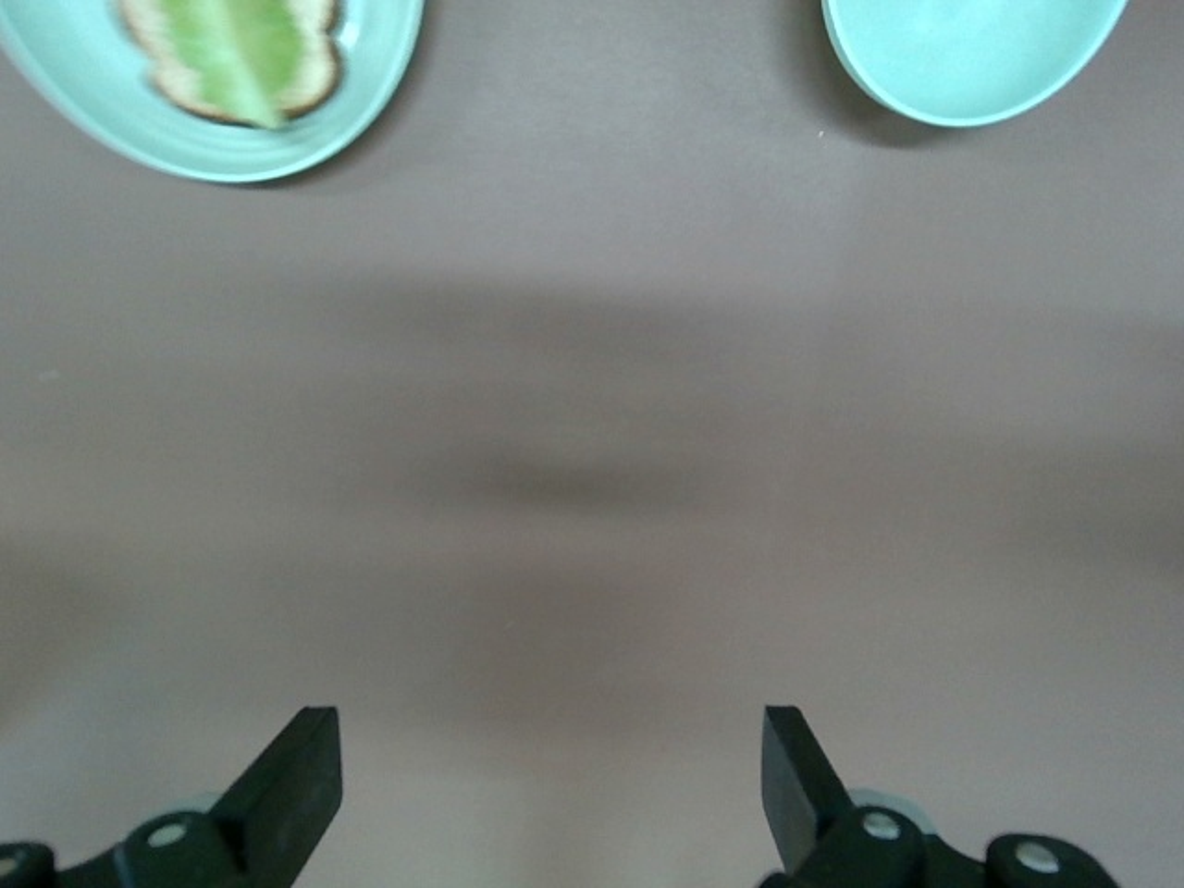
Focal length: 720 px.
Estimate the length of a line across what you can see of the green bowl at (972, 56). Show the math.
True size ≈ 10.5 cm
Edges: (842, 63), (1086, 63)
Size in pixels = 1086 - 842 = 244 px
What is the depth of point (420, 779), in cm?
50.6
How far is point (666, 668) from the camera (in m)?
0.477
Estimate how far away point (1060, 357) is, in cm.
41.4
